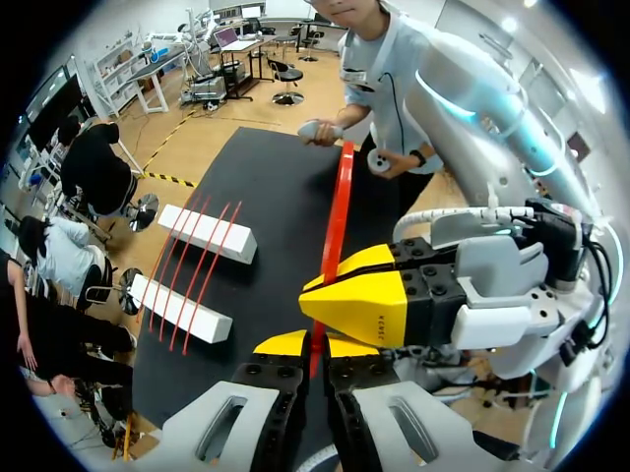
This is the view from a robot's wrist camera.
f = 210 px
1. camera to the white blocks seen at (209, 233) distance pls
It's about 0.452 metres away.
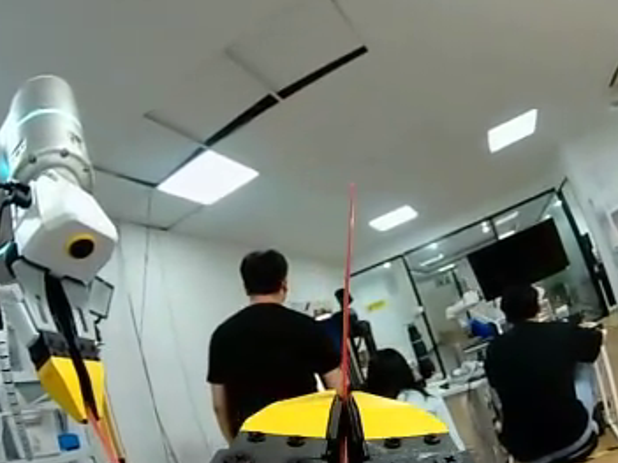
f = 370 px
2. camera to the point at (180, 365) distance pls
It's about 2.777 metres away.
